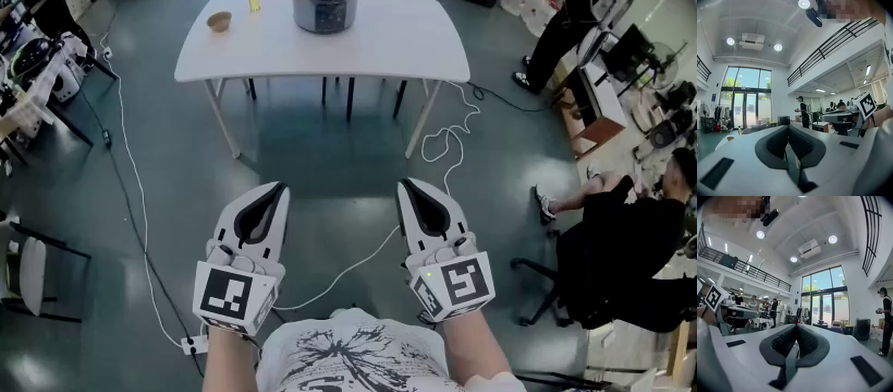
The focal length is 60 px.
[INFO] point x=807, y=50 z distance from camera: 3.72 metres.
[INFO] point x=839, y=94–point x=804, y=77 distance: 6.64 metres.
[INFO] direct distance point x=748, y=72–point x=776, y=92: 3.29 metres.
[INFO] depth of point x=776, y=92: 5.00 metres.
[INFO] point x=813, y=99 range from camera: 7.54 metres.
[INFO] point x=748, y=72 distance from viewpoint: 4.12 metres.
